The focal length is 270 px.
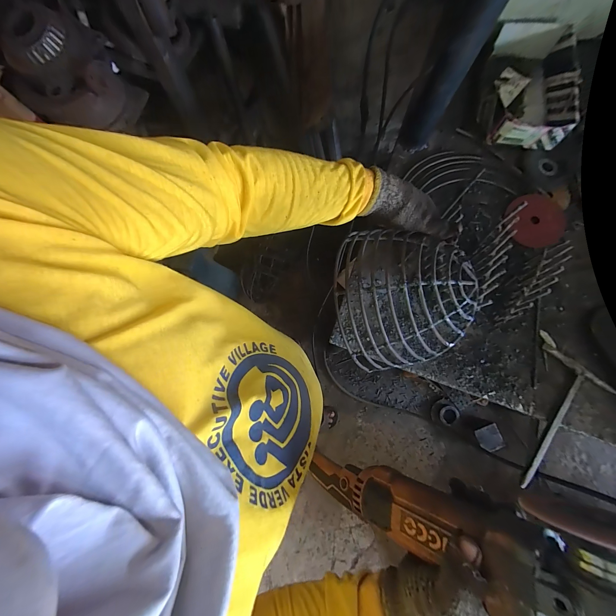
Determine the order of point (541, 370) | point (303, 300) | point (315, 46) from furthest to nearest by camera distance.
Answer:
1. point (303, 300)
2. point (315, 46)
3. point (541, 370)

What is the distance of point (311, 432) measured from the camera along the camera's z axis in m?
0.349

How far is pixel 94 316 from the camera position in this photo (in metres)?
0.160

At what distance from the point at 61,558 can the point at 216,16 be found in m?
1.100

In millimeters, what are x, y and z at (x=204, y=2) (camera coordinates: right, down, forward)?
(-272, -802, 719)

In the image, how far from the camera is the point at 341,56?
0.891 m

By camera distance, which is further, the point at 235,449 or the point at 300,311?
the point at 300,311

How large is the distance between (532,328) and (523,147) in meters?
0.349

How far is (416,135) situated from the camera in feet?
1.697

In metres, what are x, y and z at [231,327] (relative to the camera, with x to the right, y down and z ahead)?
(-0.087, 0.022, 0.312)

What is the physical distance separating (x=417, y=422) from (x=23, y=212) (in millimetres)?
1396

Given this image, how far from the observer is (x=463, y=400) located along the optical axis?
108.3 centimetres

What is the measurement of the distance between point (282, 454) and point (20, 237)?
27.7cm

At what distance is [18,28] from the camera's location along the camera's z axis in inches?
21.21

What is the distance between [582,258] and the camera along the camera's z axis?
0.492 m

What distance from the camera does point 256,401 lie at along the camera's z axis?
276mm

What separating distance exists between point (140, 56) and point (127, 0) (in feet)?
0.354

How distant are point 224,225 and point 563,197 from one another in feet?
2.031

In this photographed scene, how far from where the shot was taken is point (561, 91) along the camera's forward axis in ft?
1.657

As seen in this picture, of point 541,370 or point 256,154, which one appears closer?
point 256,154

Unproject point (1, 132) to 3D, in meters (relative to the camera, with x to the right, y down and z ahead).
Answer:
(-0.168, -0.096, 0.150)

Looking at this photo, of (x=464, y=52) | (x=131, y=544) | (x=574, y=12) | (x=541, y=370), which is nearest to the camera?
(x=131, y=544)

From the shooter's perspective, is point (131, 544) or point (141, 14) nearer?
point (131, 544)
